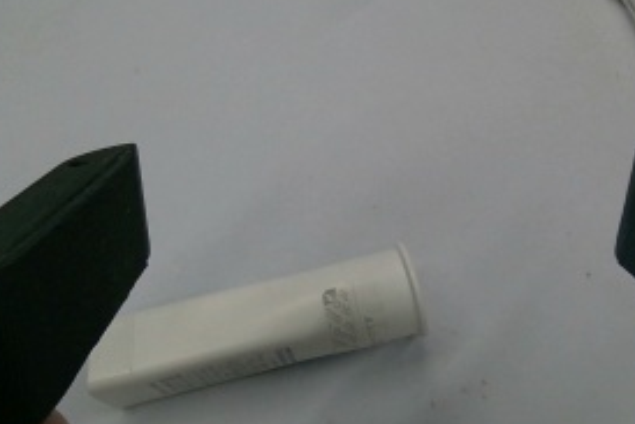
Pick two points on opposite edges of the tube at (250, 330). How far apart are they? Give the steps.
True size ≈ 2.3 cm
Edge pixels: (240, 288), (260, 371)
Apparent size = √((260 - 240)² + (371 - 288)²) = 85 px
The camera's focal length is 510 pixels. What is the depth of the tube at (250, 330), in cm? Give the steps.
Depth = focal length · true size / apparent size = 510 · 2.3 / 85 = 13.8 cm
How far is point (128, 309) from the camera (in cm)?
15.9
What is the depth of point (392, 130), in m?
0.198
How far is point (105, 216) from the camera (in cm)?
7.9
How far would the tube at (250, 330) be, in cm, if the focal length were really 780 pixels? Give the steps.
Depth = focal length · true size / apparent size = 780 · 2.3 / 85 = 21.1 cm
